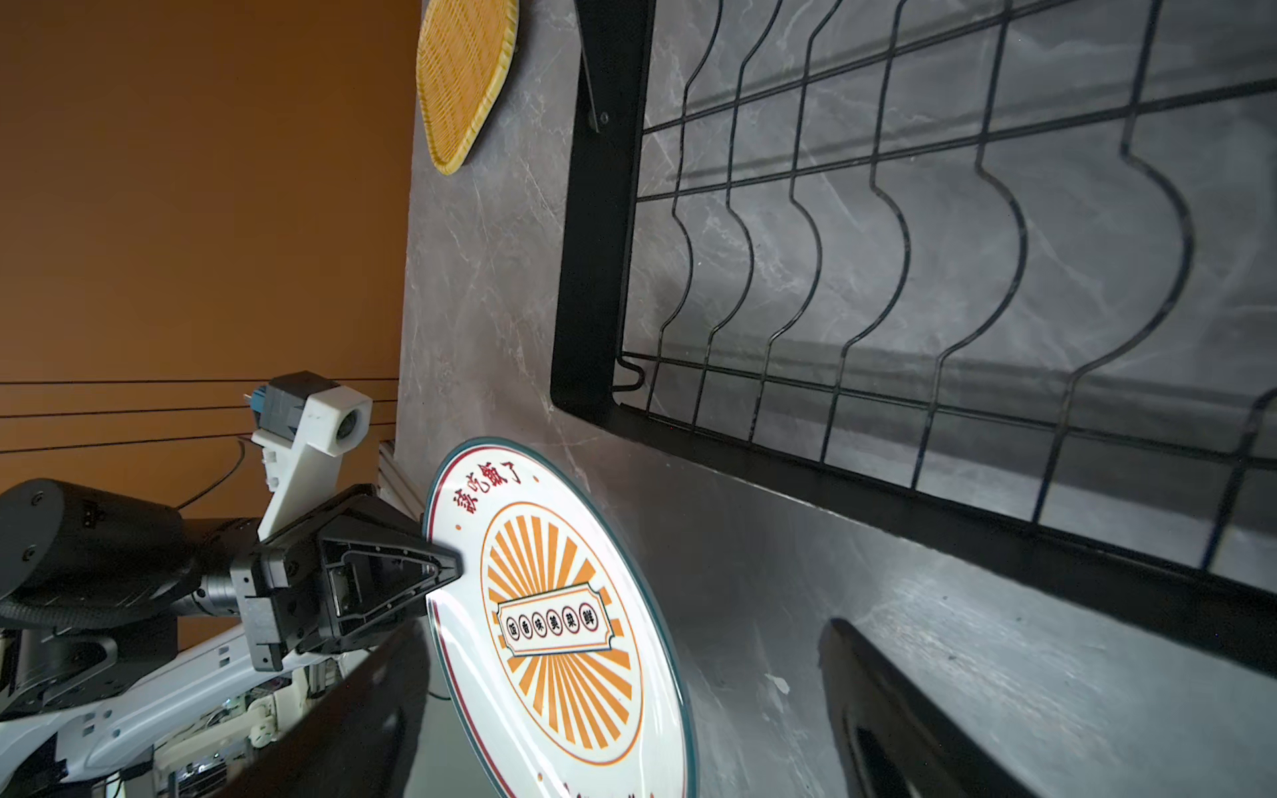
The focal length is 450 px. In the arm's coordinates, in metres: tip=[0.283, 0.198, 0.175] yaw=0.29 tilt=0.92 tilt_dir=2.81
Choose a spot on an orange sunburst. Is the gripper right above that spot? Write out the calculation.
Orange sunburst: pixel (560, 623)
Going straight down, the gripper lands at: (874, 505)
Offset right in the picture ≈ -0.112 m
Offset up in the picture ≈ -0.056 m
Picture right, in the arm's axes = (cos(yaw), sin(yaw)) = (cos(0.29), sin(0.29)) = (0.958, 0.286)
Picture up, in the arm's axes = (-sin(yaw), cos(yaw)) = (-0.286, 0.958)
Move = offset right × picture right + offset up × picture up = -0.112 × (0.958, 0.286) + (-0.056) × (-0.286, 0.958) = (-0.091, -0.086) m
Goal = tip + move = (0.283, 0.198) + (-0.091, -0.086) = (0.192, 0.112) m
Length of the move = √((-0.091)² + (-0.086)²) = 0.125 m
Lined up (within 0.02 m)? 0.125 ≥ 0.02, so no
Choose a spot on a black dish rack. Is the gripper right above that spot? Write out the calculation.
Black dish rack: pixel (593, 277)
Going straight down, the gripper lands at: (874, 505)
Offset right in the picture ≈ -0.138 m
Offset up in the picture ≈ 0.114 m
Picture right, in the arm's axes = (cos(yaw), sin(yaw)) = (cos(0.29), sin(0.29)) = (0.958, 0.286)
Picture up, in the arm's axes = (-sin(yaw), cos(yaw)) = (-0.286, 0.958)
Move = offset right × picture right + offset up × picture up = -0.138 × (0.958, 0.286) + 0.114 × (-0.286, 0.958) = (-0.165, 0.070) m
Goal = tip + move = (0.283, 0.198) + (-0.165, 0.070) = (0.118, 0.268) m
Length of the move = √((-0.165)² + 0.070²) = 0.179 m
Lined up (within 0.02 m)? 0.179 ≥ 0.02, so no
